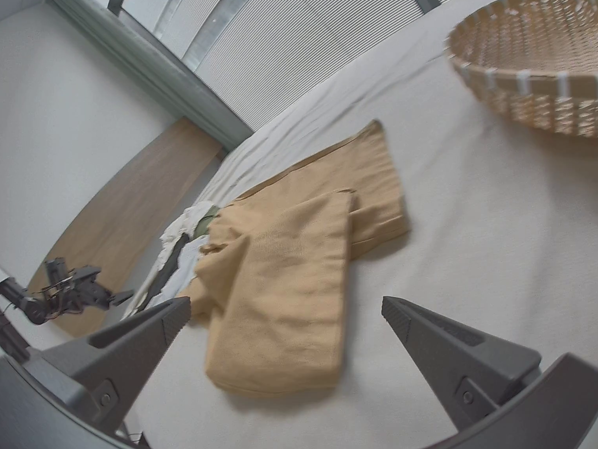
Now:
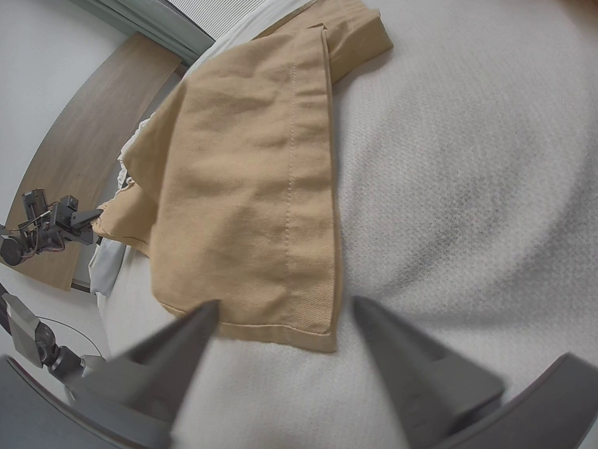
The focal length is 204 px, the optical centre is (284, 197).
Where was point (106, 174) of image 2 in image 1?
[143, 245]
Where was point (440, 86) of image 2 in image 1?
[433, 280]
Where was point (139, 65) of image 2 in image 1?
[184, 148]
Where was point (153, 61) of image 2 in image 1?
[197, 146]
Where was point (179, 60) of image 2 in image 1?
[219, 145]
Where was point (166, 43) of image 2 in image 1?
[209, 130]
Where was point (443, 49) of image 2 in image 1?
[442, 243]
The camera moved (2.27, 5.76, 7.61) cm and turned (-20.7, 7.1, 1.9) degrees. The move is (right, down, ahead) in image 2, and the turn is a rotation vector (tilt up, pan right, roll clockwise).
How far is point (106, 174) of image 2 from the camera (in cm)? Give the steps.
Match in image 1: (143, 245)
Lens distortion: too large to triangulate
Estimated depth ≈ 78.8 cm
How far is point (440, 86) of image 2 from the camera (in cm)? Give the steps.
Match in image 1: (433, 280)
Lens distortion: too large to triangulate
Estimated depth ≈ 7.1 cm
